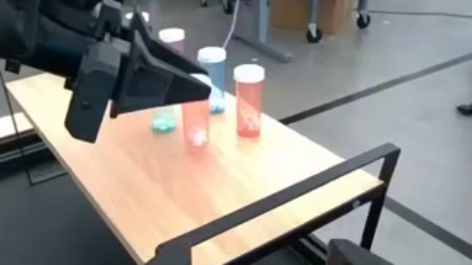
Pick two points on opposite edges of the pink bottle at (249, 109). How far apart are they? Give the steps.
Real span: about 6.5 cm
Opposite edges: (249, 64), (249, 136)
Span in the image = 136 - 64 = 72 px
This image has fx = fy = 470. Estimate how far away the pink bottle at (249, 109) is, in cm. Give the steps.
Distance from the camera = focal length * real span / span in the image = 470 * 6.5 / 72 = 42.4 cm
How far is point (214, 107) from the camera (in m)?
0.480
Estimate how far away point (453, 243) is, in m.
1.717
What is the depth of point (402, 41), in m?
3.587
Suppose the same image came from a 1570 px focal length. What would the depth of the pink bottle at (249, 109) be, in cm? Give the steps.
Distance from the camera = focal length * real span / span in the image = 1570 * 6.5 / 72 = 141.7 cm
